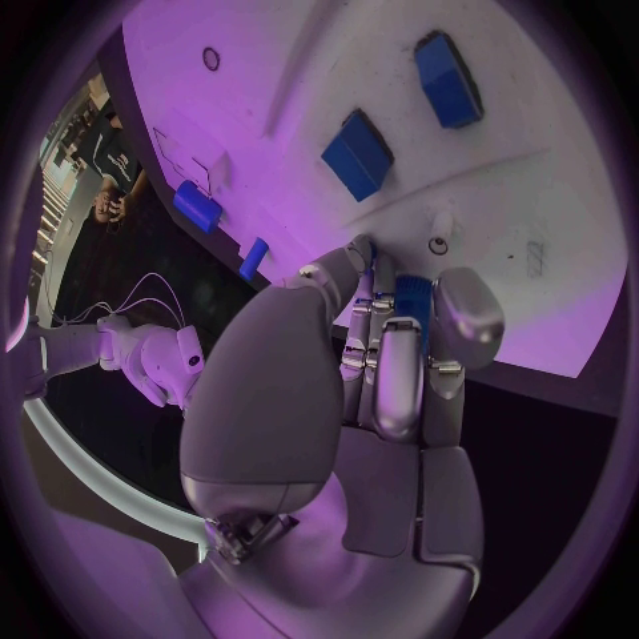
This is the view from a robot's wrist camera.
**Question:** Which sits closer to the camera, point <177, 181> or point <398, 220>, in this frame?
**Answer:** point <398, 220>

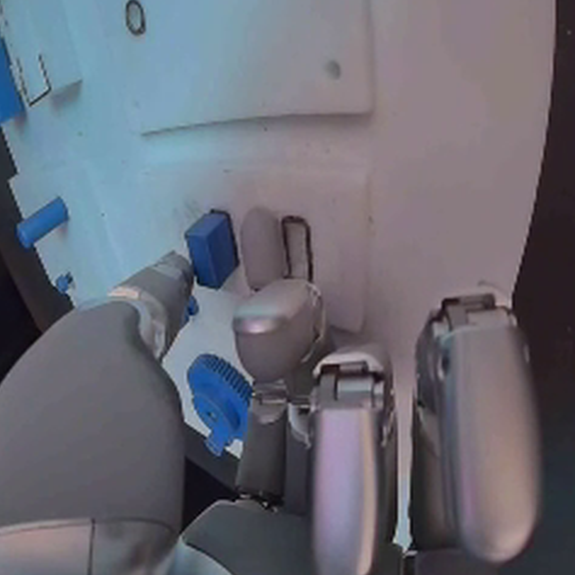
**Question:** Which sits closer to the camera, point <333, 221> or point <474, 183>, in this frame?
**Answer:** point <474, 183>

